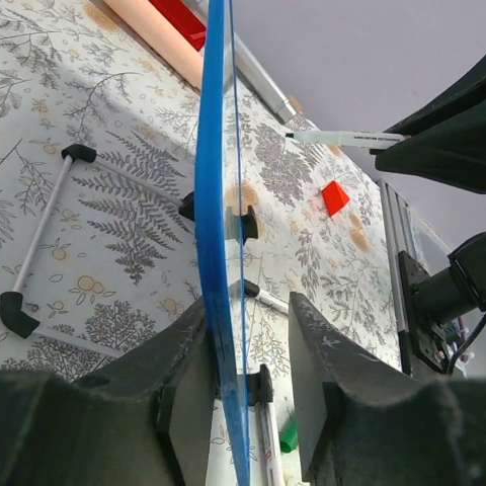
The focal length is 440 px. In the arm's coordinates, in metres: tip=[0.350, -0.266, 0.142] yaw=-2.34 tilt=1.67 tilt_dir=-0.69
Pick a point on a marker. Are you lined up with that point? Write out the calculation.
Marker: pixel (344, 138)
Where the gripper would land, going straight down: (89, 432)
Gap right in the picture ≈ 0.061 m
Gap up in the picture ≈ 0.159 m
Picture right, in the arm's axes = (cos(yaw), sin(yaw)) = (cos(-2.34), sin(-2.34)) = (-0.696, -0.718)
Picture up, in the arm's axes = (-sin(yaw), cos(yaw)) = (0.718, -0.696)
Move = gap right * picture right + gap up * picture up = 0.061 * (-0.696, -0.718) + 0.159 * (0.718, -0.696) = (0.072, -0.154) m
New position = tip + move = (0.350, -0.266) + (0.072, -0.154) = (0.422, -0.420) m
Distance to move = sqrt(0.072^2 + (-0.154)^2) = 0.170 m
Lined up (within 0.02 m)? 0.170 >= 0.02, so no
